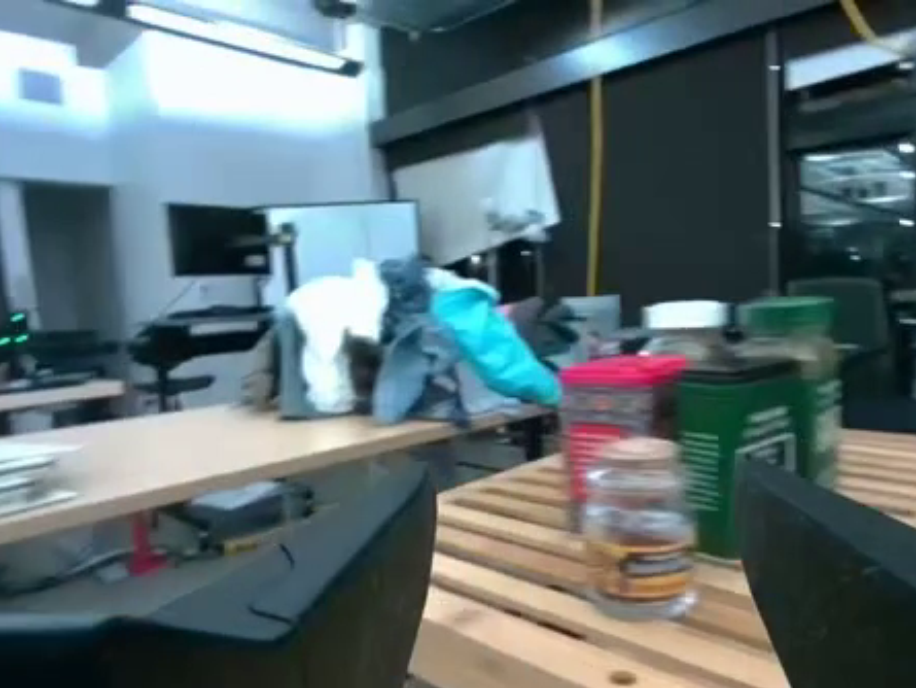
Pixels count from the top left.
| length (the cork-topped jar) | 6.5 cm |
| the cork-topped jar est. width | 4.0 cm |
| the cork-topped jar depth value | 23.7 cm |
